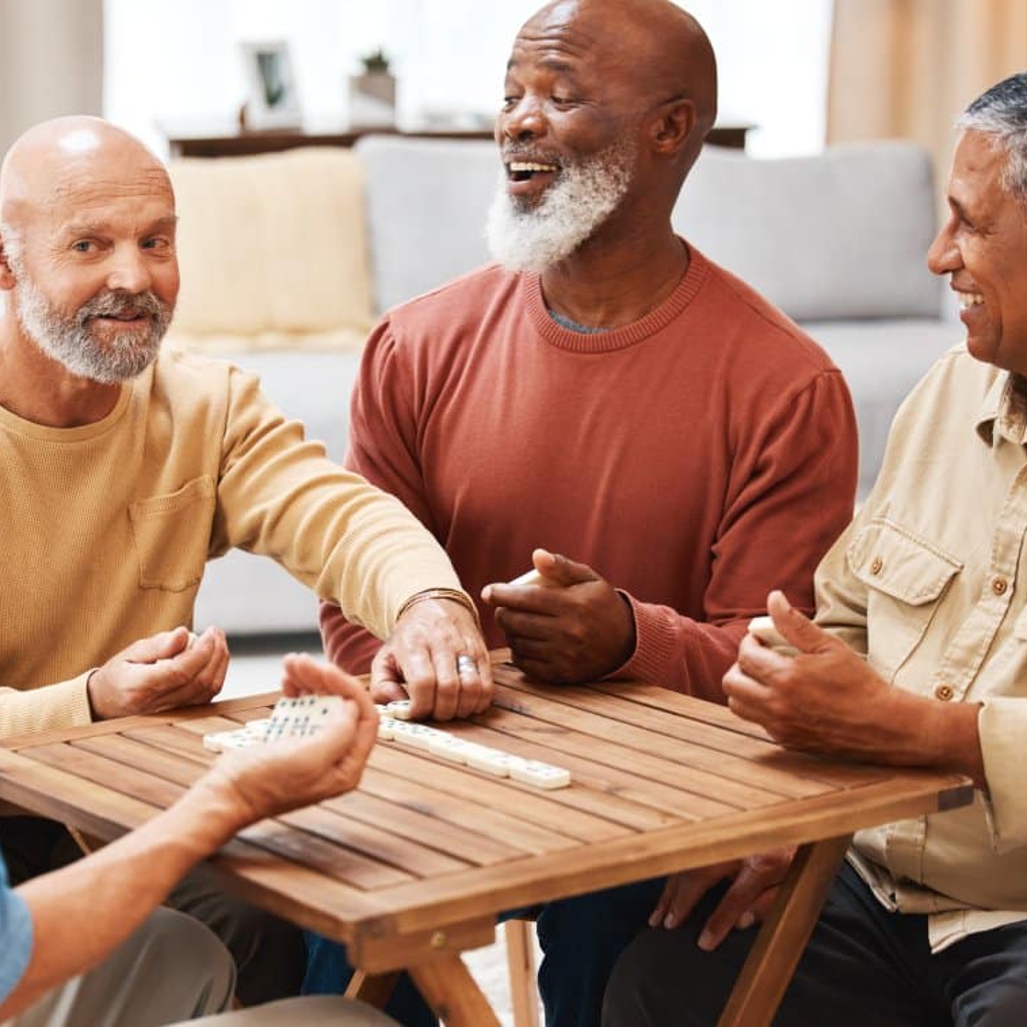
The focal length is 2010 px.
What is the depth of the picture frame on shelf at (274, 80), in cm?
552.7
